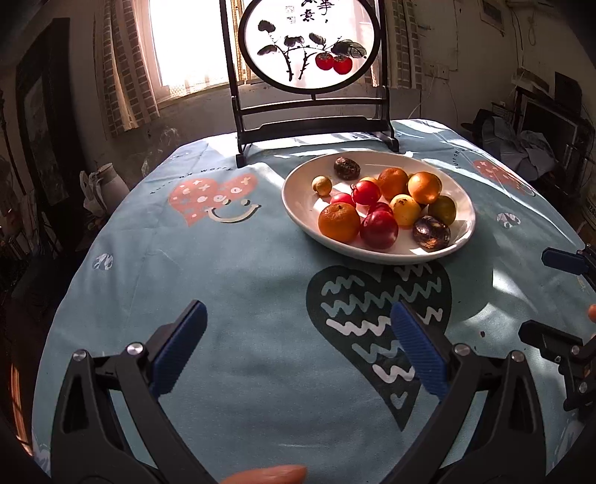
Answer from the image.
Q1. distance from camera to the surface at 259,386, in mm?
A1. Roughly 145 millimetres

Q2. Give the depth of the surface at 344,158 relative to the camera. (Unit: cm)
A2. Roughly 35.1 centimetres

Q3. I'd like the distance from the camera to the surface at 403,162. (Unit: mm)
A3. Roughly 347 millimetres

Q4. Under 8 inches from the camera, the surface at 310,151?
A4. Nope

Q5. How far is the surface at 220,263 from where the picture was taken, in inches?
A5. Roughly 9.5 inches

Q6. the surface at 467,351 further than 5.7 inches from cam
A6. Nope

